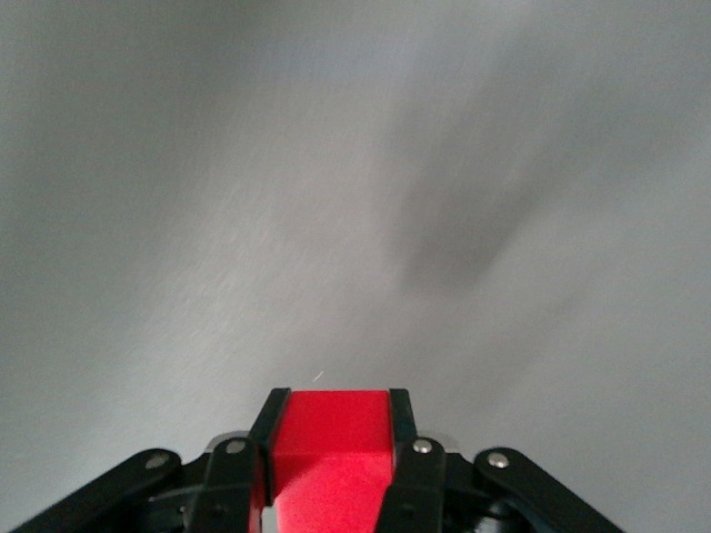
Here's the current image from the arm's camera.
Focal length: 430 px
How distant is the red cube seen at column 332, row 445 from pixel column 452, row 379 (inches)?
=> 5.8 in
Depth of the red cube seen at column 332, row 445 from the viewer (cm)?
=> 12.5 cm
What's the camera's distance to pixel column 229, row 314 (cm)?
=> 25.0 cm
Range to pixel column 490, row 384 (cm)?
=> 25.6 cm
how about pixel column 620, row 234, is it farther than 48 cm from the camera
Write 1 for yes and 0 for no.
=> 0
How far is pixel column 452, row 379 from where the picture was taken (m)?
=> 0.257 m
